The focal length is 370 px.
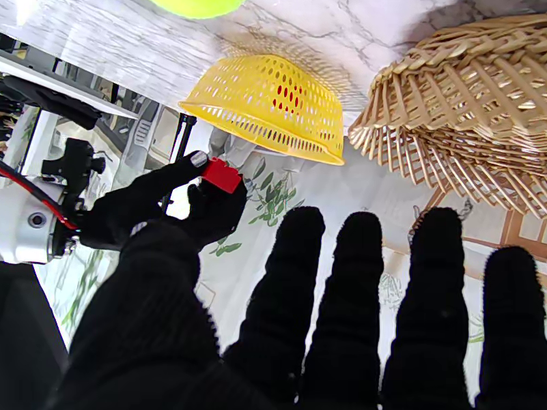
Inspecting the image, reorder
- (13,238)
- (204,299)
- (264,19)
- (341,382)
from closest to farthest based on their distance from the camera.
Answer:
(341,382)
(264,19)
(13,238)
(204,299)

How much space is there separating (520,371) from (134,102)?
5.800ft

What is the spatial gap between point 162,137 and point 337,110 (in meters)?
1.177

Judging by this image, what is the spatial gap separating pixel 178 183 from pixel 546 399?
31.8 centimetres

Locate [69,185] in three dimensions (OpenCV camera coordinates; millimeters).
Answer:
(-185, -18, 376)

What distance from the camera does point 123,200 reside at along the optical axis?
35.9cm

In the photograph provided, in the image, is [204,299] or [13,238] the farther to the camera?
[204,299]

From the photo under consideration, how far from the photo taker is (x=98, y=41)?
58.4 centimetres

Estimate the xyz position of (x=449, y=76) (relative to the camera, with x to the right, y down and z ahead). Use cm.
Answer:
(8.9, -6.5, 17.7)

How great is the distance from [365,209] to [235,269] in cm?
39.6

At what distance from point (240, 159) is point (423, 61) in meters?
1.002

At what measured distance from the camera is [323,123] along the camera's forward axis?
365mm

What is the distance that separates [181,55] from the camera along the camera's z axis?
0.494m

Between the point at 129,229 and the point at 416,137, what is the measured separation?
273mm

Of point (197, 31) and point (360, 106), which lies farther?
point (360, 106)

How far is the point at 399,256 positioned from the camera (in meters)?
0.721

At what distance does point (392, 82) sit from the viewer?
21.8 centimetres

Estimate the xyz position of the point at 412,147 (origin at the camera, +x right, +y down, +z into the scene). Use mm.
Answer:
(128, -53, 328)

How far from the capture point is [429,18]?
0.210 m

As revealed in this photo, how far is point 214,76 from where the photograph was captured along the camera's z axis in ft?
1.213

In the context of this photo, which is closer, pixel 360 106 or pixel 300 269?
pixel 300 269

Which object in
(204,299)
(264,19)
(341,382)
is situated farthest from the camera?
(204,299)

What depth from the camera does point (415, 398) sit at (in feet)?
0.306
